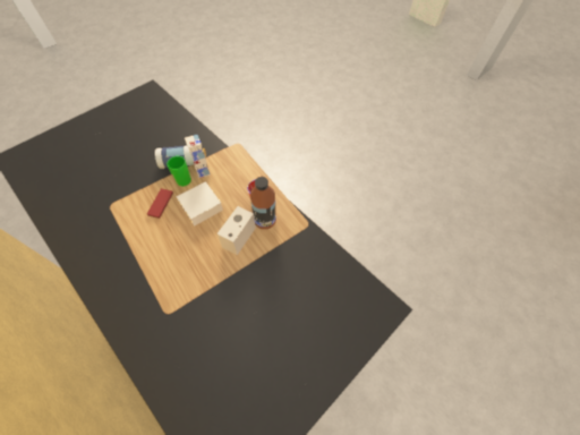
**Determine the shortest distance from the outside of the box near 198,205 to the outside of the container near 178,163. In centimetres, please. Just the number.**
4

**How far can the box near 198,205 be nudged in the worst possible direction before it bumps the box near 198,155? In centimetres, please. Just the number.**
5

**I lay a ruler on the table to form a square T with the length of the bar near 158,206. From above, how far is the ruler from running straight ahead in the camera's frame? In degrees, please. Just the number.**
76

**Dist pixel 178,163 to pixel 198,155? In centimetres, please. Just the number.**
7

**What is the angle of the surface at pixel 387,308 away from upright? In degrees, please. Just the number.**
90

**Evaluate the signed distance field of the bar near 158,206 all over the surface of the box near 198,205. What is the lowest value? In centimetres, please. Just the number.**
3

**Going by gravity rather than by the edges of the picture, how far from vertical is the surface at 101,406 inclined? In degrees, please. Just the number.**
0

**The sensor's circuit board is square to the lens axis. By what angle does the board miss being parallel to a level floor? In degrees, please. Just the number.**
31

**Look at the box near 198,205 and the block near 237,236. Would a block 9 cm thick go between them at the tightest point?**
no

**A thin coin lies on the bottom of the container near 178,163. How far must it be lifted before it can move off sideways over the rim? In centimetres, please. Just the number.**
7

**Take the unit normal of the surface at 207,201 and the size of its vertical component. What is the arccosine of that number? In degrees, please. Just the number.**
1

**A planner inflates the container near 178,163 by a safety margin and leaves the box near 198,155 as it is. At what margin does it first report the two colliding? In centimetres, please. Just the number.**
2

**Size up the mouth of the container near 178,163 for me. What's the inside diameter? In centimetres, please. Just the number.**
4

